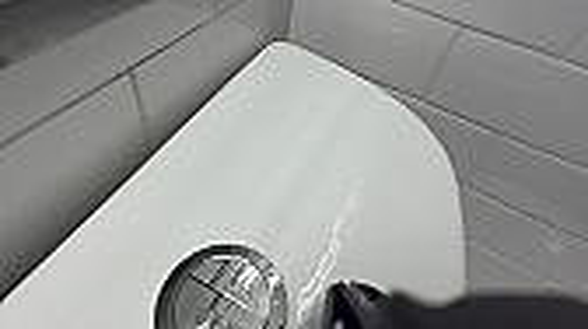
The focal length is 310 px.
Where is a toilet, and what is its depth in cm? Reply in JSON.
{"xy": [292, 197], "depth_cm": 19.9}
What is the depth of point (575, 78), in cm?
25.1
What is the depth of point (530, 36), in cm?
25.0
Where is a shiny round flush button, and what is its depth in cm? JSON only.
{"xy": [222, 292], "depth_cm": 15.6}
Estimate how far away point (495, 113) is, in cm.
30.0
